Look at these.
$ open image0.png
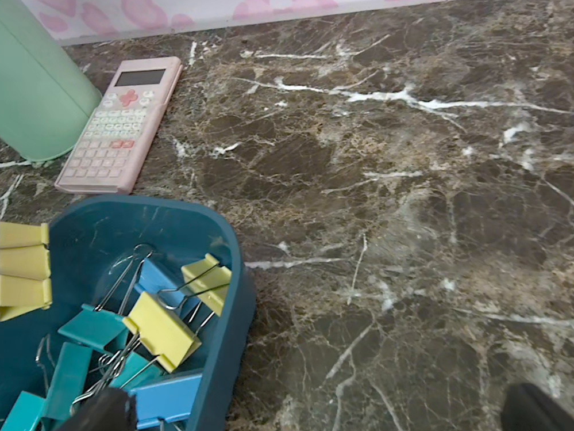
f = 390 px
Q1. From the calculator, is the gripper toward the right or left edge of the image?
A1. right

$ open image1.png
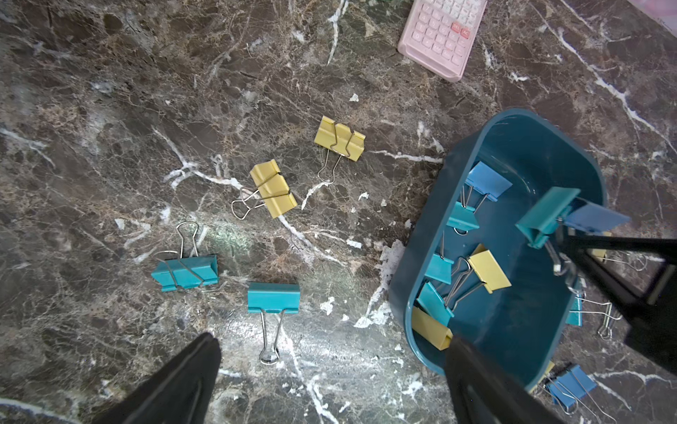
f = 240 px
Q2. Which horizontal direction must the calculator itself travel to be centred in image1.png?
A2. left

